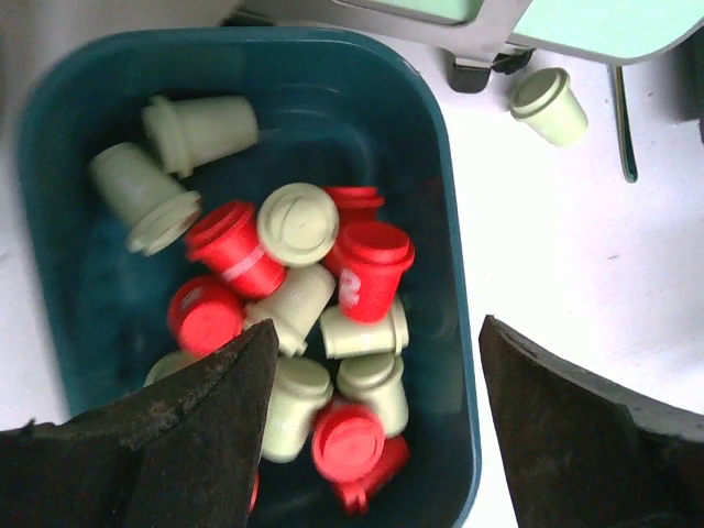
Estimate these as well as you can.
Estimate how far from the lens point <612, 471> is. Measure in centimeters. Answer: 7.6
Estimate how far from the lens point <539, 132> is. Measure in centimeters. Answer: 25.8
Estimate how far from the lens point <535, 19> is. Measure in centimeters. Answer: 20.2
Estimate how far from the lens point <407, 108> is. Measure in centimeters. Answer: 18.3
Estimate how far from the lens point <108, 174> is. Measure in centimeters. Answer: 17.9
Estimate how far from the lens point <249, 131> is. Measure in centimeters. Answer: 20.0
